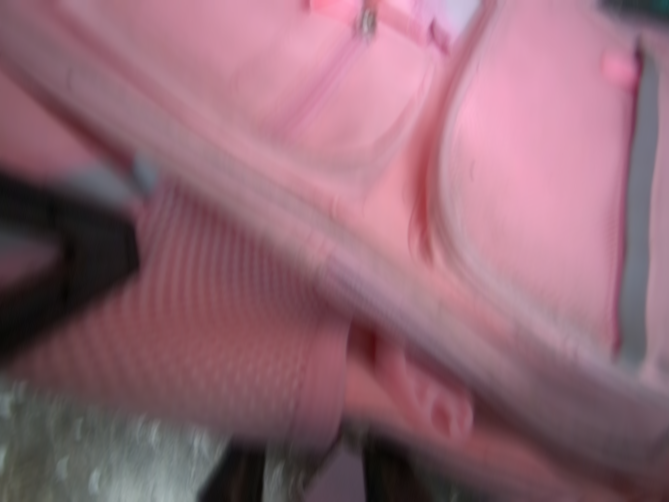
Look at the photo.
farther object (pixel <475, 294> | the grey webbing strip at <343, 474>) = The grey webbing strip at <343, 474>.
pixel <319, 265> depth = 0.08 m.
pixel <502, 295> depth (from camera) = 0.09 m.
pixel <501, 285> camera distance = 0.09 m.
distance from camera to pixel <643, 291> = 0.11 m.
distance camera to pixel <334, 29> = 0.12 m.
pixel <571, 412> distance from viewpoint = 0.09 m.
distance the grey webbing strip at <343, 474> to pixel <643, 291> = 0.15 m.
